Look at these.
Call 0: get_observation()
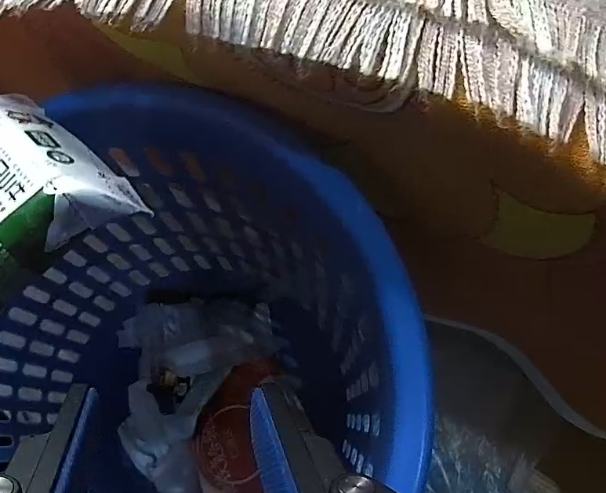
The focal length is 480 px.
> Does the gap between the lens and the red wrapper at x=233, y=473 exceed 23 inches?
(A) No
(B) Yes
(A)
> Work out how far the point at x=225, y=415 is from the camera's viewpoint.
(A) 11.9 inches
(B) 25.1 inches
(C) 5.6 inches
(A)
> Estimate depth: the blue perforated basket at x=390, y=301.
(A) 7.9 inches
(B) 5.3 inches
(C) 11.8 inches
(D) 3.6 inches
(B)
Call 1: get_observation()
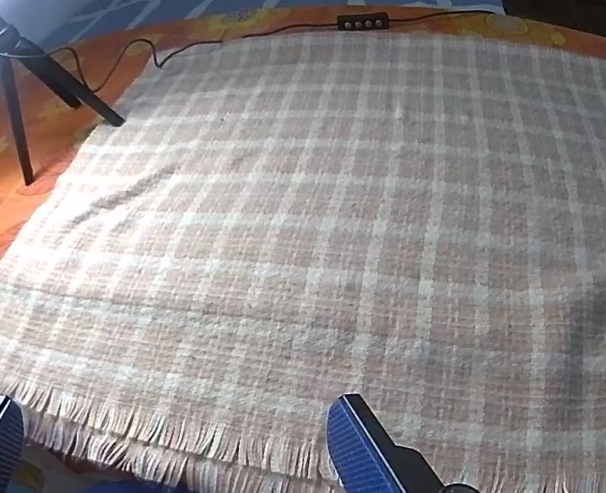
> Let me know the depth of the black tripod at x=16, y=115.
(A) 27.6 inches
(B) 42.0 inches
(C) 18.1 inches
(C)
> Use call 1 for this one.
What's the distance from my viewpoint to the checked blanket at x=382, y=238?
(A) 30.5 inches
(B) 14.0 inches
(B)
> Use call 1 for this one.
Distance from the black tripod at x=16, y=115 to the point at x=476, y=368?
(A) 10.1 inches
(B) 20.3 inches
(B)
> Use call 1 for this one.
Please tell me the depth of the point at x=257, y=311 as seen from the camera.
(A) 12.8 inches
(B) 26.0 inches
(A)
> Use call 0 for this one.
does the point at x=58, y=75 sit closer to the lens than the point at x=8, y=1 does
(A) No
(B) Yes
(A)
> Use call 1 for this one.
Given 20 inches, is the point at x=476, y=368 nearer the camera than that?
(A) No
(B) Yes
(B)
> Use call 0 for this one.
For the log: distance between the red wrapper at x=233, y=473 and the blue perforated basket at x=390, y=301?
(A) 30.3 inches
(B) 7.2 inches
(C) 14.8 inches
(B)
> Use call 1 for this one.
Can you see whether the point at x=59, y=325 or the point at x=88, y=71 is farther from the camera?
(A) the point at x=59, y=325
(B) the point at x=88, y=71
(B)
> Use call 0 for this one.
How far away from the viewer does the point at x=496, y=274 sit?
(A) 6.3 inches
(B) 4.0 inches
(A)
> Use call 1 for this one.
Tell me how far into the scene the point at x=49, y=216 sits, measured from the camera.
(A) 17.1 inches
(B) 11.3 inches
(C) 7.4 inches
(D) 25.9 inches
(A)
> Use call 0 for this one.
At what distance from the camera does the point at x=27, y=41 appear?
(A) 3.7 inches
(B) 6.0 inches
(B)
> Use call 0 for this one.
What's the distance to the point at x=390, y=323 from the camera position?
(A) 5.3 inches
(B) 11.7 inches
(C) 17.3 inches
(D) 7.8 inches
(A)
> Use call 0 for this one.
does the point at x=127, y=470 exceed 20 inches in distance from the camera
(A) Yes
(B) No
(B)
